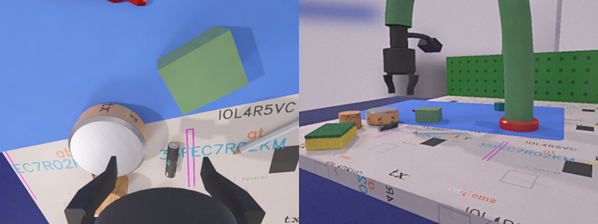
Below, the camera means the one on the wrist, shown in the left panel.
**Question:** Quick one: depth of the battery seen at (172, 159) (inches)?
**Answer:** That's 9.3in.

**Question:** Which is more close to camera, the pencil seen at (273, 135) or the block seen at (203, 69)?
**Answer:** The block sits closer.

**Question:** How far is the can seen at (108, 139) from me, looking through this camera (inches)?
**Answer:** Approximately 7.7in.

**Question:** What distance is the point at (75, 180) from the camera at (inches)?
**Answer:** The camera is 10.8in from the point at (75, 180).

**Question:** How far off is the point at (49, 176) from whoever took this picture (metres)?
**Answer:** About 0.271m from the camera.

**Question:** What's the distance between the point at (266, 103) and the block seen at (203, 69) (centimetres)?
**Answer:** Around 10.4cm, point to point.

